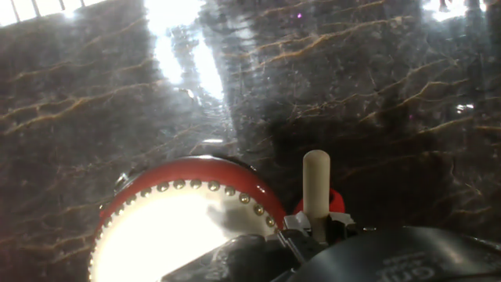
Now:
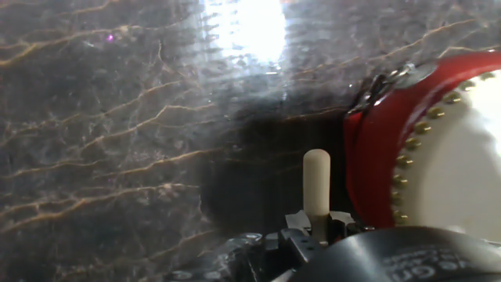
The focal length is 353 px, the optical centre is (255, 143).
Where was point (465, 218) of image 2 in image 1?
out of view
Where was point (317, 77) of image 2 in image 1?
[89, 174]
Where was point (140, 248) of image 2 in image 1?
out of view
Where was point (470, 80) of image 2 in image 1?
[134, 195]
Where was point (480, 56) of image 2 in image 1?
[165, 169]
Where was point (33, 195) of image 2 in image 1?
out of view
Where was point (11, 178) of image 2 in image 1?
out of view
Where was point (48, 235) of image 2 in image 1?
out of view
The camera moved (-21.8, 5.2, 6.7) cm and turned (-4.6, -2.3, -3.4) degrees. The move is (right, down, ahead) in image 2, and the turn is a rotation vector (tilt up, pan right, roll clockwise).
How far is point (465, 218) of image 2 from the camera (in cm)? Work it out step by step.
In image 1: out of view, so can't triangulate
Depth by eye ≈ 22.4 cm
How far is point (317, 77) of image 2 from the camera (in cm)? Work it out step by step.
In image 1: (89, 174)
Lens distortion: small
Without the rotation = (89, 174) rotated by (4.6, 2.3, 3.4) degrees = (106, 136)
Parallax in x = 106 - 317 = -211 px
Pixels from centre = 106 - 255 = -149 px
Depth = (focal length * move right - pixels from centre * move ahead) / parallax = (353 * (-21.8) - (-149) * 6.7) / (-211) = (-7695.4 - (-998.3)) / (-211) = -6697.1 / (-211) = 31.7 cm
